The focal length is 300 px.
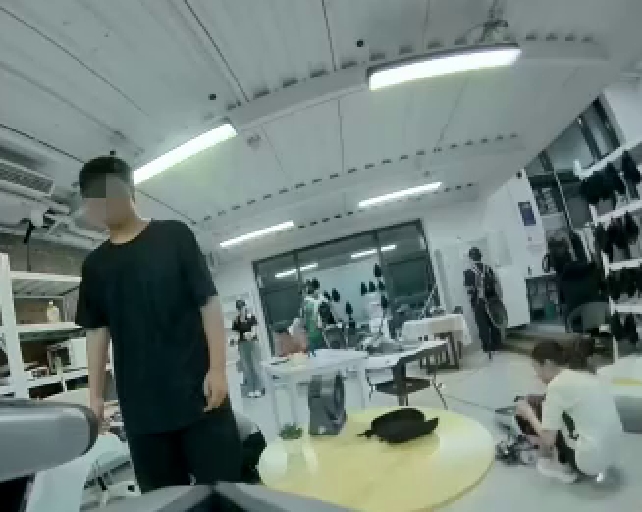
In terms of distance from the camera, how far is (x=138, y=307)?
2.754 ft

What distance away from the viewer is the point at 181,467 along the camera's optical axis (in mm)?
794

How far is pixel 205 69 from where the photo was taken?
1.94m

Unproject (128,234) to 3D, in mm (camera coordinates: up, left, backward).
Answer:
(111, 671, -930)

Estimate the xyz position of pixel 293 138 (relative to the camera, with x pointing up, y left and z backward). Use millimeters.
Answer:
(1228, 236, -3173)

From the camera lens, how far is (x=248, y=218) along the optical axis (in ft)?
14.13

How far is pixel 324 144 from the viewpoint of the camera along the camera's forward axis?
3456 millimetres

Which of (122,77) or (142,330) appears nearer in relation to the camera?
(142,330)

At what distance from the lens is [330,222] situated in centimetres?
551.2

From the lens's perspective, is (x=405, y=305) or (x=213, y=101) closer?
(x=213, y=101)

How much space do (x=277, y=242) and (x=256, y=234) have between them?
0.84 meters

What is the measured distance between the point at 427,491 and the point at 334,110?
3039 millimetres

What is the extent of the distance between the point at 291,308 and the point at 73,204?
3.74 meters

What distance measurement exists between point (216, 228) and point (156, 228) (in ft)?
11.48

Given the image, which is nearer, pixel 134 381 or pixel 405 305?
pixel 134 381

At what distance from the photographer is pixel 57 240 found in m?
2.33

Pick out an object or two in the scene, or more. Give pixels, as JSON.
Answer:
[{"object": "case", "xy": [395, 426]}]

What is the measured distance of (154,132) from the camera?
7.520ft
